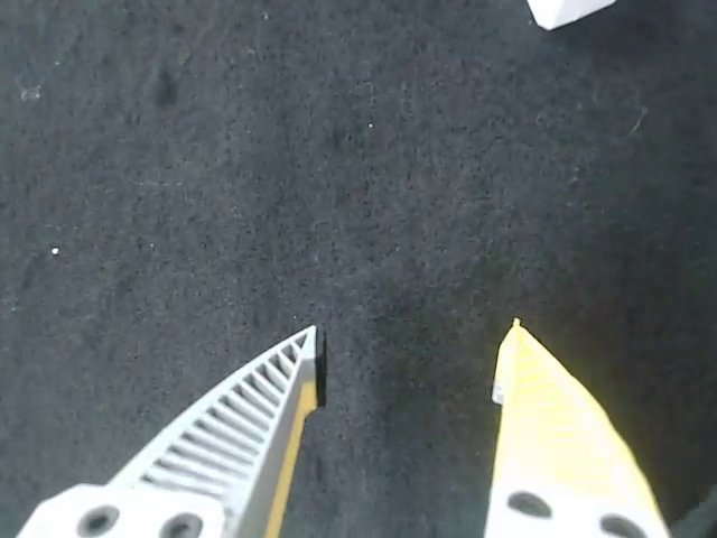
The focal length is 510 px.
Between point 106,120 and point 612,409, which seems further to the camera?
point 106,120

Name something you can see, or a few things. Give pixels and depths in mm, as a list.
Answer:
- bare black table (336, 168): 147 mm

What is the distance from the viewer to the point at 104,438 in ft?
0.525

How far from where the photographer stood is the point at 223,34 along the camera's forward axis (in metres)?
0.157

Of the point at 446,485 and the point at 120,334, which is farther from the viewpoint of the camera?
the point at 120,334

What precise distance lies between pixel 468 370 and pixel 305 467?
0.177 ft

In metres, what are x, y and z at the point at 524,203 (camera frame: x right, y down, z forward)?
(0.047, -0.016, 0.135)

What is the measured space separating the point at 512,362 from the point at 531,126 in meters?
0.066

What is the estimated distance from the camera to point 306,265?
0.147 metres

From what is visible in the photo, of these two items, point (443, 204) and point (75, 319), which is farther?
point (75, 319)

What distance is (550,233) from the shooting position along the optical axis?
0.435 ft

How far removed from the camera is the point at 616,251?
12.9cm

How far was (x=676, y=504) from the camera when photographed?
0.123 m

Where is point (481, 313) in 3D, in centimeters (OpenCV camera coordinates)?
(3.6, 1.3, 13.6)

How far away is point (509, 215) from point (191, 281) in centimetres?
9.5

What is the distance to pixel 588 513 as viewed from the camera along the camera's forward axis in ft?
0.234

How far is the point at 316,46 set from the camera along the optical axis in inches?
5.90
